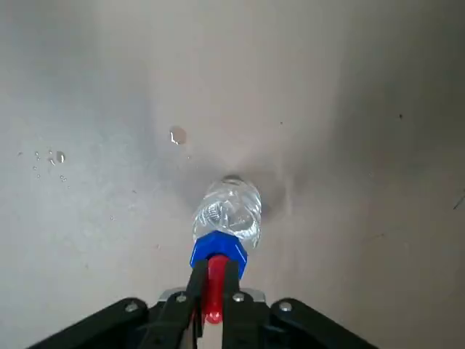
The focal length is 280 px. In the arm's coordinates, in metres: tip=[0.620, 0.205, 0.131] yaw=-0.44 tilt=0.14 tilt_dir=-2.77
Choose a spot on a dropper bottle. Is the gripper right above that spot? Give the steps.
Dropper bottle: pixel (227, 211)
Where the gripper would land: (222, 259)
Gap right in the picture ~ -0.003 m
Gap up in the picture ~ 0.015 m
Picture right, in the arm's axes = (cos(yaw), sin(yaw)) = (cos(-0.44), sin(-0.44)) = (0.905, -0.426)
Picture up, in the arm's axes = (-sin(yaw), cos(yaw)) = (0.426, 0.905)
Move = gap right * picture right + gap up * picture up = -0.003 * (0.905, -0.426) + 0.015 * (0.426, 0.905) = (0.004, 0.015) m
New position = tip + move = (0.620, 0.205) + (0.004, 0.015) = (0.624, 0.220) m
Distance to move = sqrt(0.004**2 + 0.015**2) = 0.016 m
Lined up (within 0.02 m)? 0.016 < 0.02, so yes
